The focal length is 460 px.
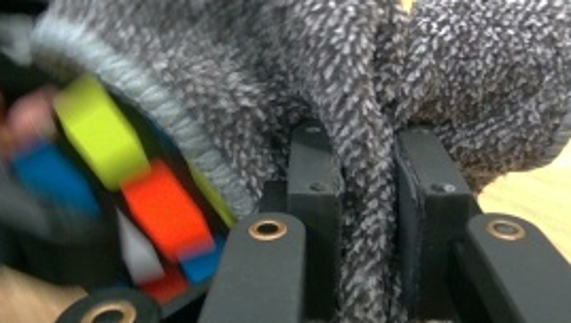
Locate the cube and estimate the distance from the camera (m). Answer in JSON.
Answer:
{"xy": [136, 183], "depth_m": 0.110}

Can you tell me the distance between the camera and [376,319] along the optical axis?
0.080m

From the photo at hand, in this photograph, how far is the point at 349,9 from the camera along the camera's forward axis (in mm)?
83

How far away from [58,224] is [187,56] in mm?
43

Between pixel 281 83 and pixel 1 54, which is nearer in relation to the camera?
pixel 281 83

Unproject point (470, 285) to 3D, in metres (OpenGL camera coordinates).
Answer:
(0.028, -0.018, -0.068)

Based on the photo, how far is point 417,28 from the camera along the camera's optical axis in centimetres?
9.0

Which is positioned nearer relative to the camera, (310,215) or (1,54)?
(310,215)

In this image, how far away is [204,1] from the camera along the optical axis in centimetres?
8.7

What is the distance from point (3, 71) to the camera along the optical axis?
0.157 metres

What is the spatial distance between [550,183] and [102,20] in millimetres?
254

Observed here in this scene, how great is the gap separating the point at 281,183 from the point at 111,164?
0.043 metres

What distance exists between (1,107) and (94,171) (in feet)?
0.299

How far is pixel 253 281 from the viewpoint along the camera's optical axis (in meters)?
0.060

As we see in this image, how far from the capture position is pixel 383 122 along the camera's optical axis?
87 millimetres

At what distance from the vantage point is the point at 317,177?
7.7cm

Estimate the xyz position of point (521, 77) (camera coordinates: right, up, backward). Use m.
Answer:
(0.049, 0.017, -0.092)

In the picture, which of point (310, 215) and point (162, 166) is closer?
point (310, 215)
